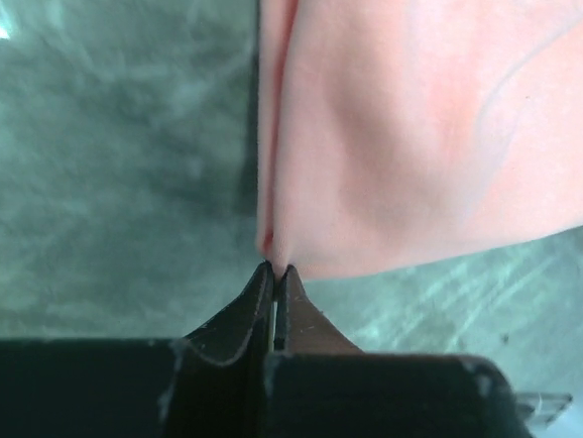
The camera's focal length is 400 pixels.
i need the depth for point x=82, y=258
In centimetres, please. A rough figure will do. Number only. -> 14
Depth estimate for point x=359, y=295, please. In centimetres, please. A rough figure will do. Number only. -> 23
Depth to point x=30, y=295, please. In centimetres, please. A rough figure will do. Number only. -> 14
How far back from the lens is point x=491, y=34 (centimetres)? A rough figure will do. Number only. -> 14
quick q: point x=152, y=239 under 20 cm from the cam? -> Yes
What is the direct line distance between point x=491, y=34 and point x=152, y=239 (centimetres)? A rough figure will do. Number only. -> 15
